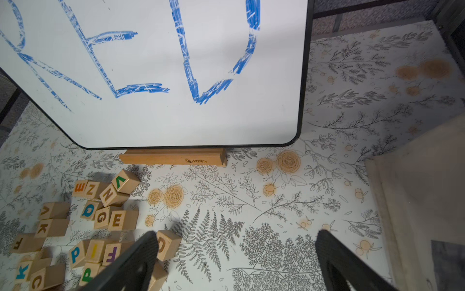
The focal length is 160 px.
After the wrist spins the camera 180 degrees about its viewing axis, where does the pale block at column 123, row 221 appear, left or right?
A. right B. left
A
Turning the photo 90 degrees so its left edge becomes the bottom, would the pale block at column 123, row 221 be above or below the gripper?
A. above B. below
B
